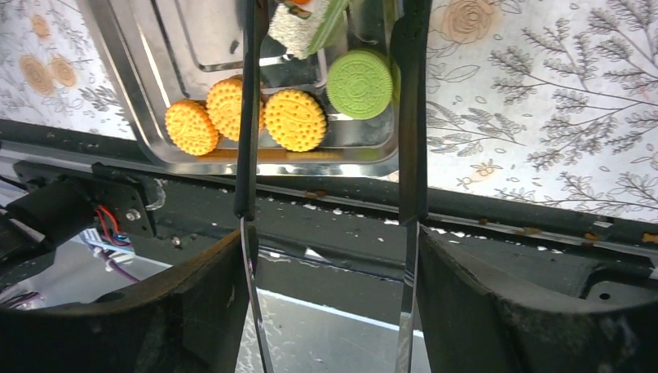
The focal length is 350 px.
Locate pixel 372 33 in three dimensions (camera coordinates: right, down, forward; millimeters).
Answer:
(27, -96, 222)

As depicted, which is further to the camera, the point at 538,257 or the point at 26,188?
the point at 26,188

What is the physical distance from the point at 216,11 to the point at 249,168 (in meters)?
0.176

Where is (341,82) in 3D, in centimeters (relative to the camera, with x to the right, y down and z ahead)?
(0.8, -7.0, 23.5)

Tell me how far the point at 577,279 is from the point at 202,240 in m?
0.341

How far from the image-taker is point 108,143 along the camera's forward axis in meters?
0.377

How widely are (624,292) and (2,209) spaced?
53.3 cm

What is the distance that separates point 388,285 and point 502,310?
0.856 ft

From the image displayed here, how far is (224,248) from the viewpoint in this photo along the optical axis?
112 mm

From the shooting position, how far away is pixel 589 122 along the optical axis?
203mm

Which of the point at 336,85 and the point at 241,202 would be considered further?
the point at 336,85

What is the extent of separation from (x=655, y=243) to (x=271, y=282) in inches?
12.70

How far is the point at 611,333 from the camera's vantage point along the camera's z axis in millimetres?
43

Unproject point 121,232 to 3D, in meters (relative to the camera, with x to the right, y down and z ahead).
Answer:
(-0.246, 0.054, 0.421)

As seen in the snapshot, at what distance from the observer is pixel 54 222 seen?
1.197 feet

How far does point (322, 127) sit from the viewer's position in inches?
10.25

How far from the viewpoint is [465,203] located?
26.2 centimetres

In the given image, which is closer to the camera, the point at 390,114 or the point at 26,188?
the point at 390,114

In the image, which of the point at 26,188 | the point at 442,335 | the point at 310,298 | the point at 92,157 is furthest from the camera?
the point at 26,188

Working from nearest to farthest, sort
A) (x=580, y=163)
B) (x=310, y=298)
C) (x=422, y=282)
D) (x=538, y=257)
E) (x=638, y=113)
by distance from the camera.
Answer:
(x=422, y=282) < (x=638, y=113) < (x=580, y=163) < (x=538, y=257) < (x=310, y=298)

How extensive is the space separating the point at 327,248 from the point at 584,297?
7.99 inches

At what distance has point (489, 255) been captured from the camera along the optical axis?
267mm

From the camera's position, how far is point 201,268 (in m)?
0.097
